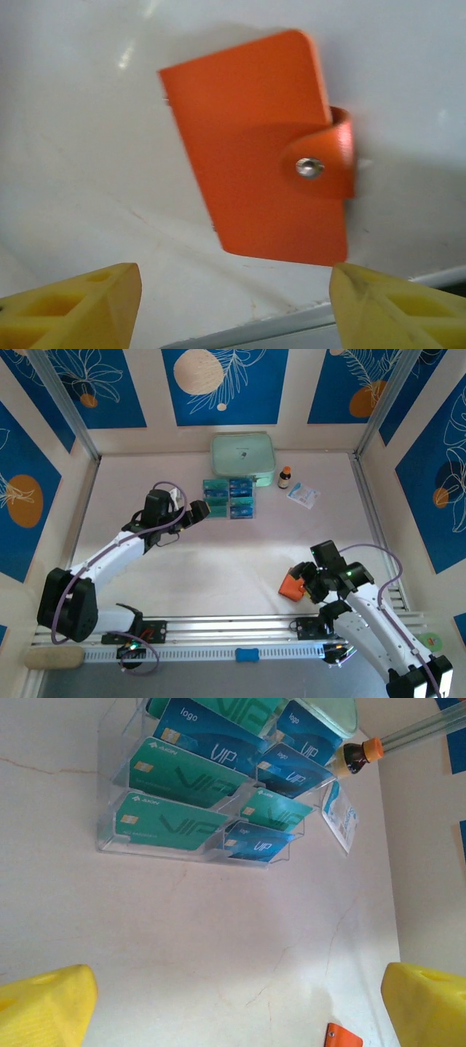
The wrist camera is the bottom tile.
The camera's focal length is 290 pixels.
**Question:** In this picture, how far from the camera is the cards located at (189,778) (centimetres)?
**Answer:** Roughly 20.9 cm.

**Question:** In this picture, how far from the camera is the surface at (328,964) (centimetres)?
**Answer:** Roughly 40.9 cm.

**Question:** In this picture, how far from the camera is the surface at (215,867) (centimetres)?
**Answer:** Roughly 28.8 cm.

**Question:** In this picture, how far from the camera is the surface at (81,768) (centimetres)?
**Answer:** Roughly 21.0 cm.

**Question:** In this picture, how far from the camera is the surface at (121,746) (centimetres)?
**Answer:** Roughly 23.4 cm.

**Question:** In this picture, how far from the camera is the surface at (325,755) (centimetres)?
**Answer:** Roughly 27.5 cm.

